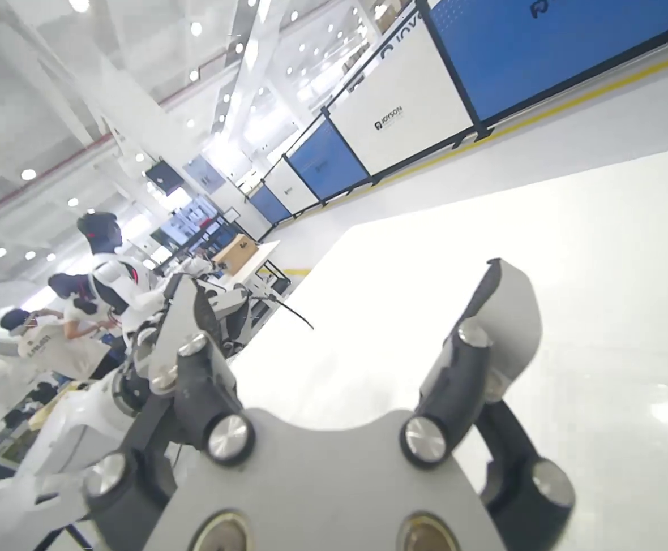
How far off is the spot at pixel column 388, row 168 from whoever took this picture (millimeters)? Roughly 3009mm.
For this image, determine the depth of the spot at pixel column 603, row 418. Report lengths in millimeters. Roughly 181mm.
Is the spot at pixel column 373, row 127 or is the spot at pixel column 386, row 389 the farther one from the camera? The spot at pixel column 373, row 127.
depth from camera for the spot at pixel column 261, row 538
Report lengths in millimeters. Roughly 49mm.
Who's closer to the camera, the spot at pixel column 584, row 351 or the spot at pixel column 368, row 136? The spot at pixel column 584, row 351.
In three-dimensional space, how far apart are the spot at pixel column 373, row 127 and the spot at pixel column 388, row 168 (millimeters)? Roughly 511mm.
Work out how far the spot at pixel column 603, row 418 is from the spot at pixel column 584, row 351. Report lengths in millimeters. Roughly 55mm.
